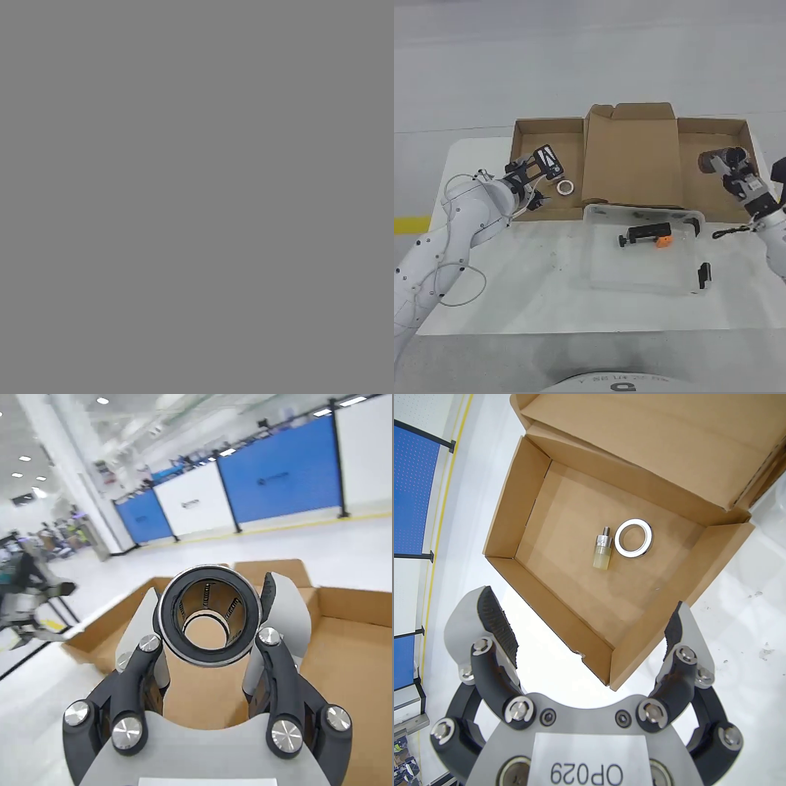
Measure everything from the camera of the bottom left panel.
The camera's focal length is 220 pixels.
Estimate the camera's range to the metal bearing sleeve @ (x=210, y=625). Give it in m. Answer: ~0.40 metres.
Can you tell how far the point at (x=322, y=423) is from the camera? Give it in m. Answer: ~1.65 metres.
Between the point at (x=345, y=453) and the metal bearing sleeve @ (x=210, y=625), how far is it? Give it in m. Answer: ~2.12 metres.
The point at (x=236, y=544) closer than the point at (x=24, y=749)? Answer: No.
Let me know the depth of the point at (x=83, y=540). Give it in m. Answer: ~5.07 metres.
Which is closest to the camera between the point at (x=174, y=454) and the point at (x=357, y=449)? Answer: The point at (x=357, y=449).
If I drew a straight line from the point at (x=322, y=423) to the point at (x=174, y=454), how long would it be? Give it in m. Answer: ~3.92 metres.
How much distance lies between the point at (x=83, y=540) and the point at (x=24, y=749), point to point? Give it in m. Answer: ~5.35 metres.
